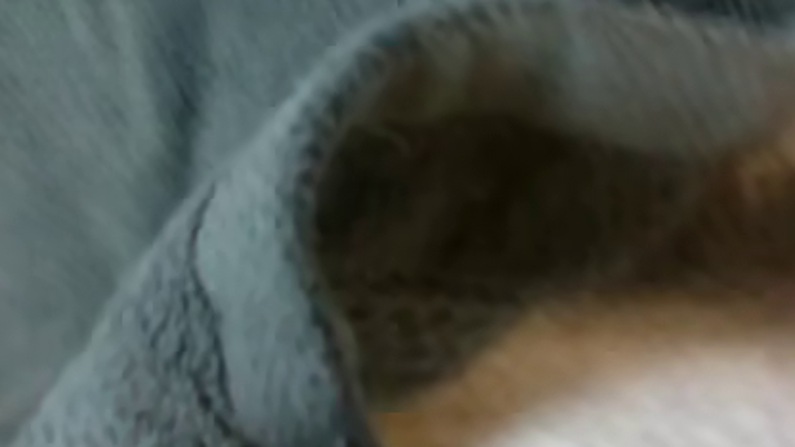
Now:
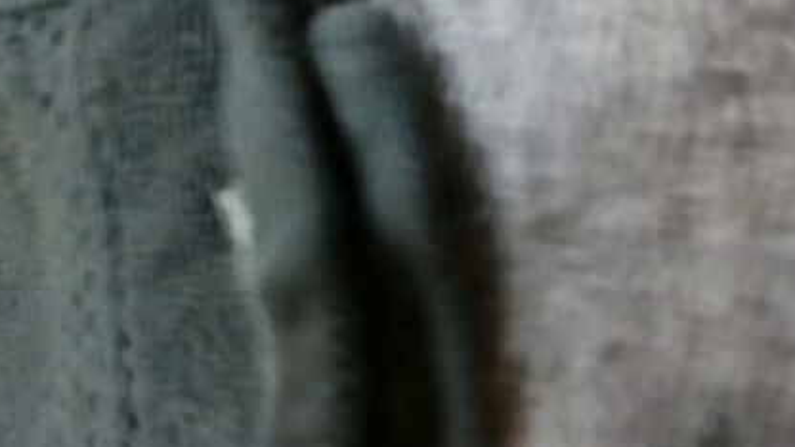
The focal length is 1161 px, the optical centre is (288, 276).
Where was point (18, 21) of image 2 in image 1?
out of view
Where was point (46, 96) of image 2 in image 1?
out of view
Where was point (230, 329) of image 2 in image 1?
out of view
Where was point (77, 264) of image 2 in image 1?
out of view
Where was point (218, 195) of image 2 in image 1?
out of view
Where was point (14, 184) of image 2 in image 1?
out of view
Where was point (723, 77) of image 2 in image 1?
out of view
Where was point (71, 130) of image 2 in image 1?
out of view
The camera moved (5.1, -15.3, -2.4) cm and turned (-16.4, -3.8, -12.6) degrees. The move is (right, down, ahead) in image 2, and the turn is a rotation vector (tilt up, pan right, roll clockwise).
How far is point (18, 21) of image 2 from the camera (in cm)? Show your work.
Match in image 1: out of view, so can't triangulate
Estimated depth ≈ 16.5 cm
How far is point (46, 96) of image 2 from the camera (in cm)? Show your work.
Match in image 1: out of view, so can't triangulate
Estimated depth ≈ 16.1 cm
